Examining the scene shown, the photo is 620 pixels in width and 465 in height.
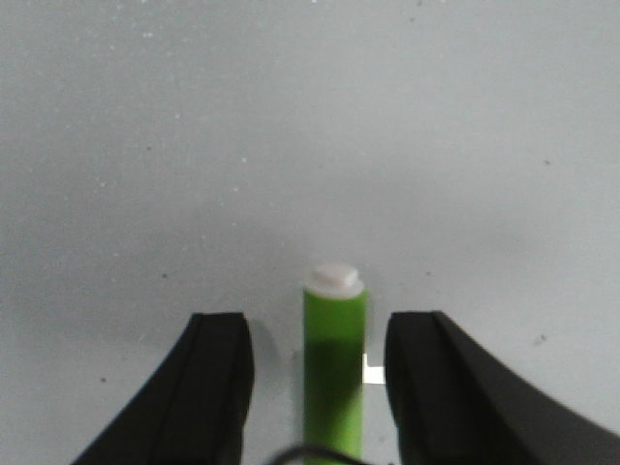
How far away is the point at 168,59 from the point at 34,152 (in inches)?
1.59

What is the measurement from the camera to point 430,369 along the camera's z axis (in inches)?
3.60

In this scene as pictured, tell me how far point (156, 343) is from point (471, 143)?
0.326ft

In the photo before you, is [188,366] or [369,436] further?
[369,436]

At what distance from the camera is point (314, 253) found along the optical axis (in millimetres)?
128

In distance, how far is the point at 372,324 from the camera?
0.434 feet

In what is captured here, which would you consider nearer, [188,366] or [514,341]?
[188,366]

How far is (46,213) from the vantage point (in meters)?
0.122

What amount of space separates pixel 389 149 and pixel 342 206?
1.9 centimetres

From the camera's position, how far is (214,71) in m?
0.119

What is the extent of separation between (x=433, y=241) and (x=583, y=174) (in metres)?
0.044

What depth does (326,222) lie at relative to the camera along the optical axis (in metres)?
0.127

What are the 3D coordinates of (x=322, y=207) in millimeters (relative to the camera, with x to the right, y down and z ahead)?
(4, -4, 126)

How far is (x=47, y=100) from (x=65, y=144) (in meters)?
0.011

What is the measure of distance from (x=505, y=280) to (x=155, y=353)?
0.098 m

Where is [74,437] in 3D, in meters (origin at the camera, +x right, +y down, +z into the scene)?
(-0.064, 0.059, 0.132)

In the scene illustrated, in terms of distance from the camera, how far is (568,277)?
134 millimetres

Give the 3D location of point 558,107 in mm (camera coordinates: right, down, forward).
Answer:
(66, -30, 127)

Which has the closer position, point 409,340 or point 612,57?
point 409,340

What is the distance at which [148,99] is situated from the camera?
0.119 meters

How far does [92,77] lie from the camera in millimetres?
118
